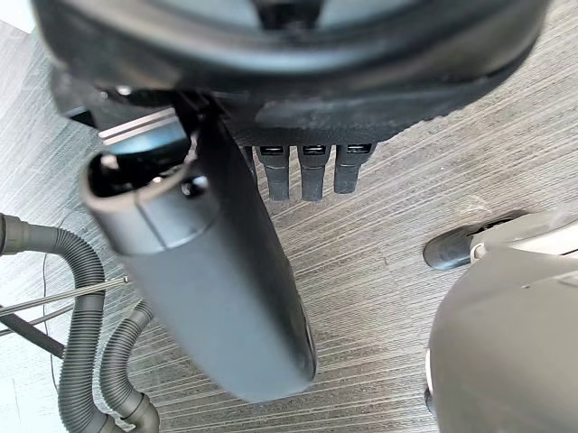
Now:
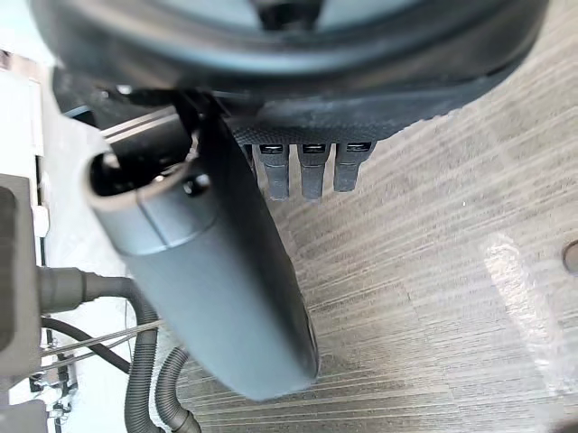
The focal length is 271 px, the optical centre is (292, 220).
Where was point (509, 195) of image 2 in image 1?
[484, 159]
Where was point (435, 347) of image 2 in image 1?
[411, 309]
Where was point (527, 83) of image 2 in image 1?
hidden
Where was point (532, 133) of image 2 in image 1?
[507, 101]
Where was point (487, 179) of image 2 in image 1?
[465, 144]
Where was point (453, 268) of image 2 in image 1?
[430, 230]
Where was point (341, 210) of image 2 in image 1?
hidden
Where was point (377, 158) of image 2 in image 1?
hidden
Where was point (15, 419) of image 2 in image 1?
out of view
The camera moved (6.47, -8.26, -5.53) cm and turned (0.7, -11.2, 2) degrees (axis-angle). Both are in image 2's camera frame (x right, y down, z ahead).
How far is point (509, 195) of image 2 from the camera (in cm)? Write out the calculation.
Same point in image 1: (484, 159)
Lens distortion: small
Without the rotation = (484, 159) rotated by (-0.7, 11.2, -2) degrees = (574, 143)
Disparity in x = 574 − 509 = 65 px
Pixels from centre = 574 − 292 = 282 px
Depth = (focal length × move right − pixels from centre × move ahead) ÷ disparity = (271 × 6.47 − 282 × (-5.53)) ÷ 65 = (1753.37 − (-1559.46)) ÷ 65 = 3312.83 ÷ 65 = 51.0 cm
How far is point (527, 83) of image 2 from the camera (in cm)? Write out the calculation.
Same point in image 1: hidden, so can't triangulate
Estimated depth ≈ 49.4 cm
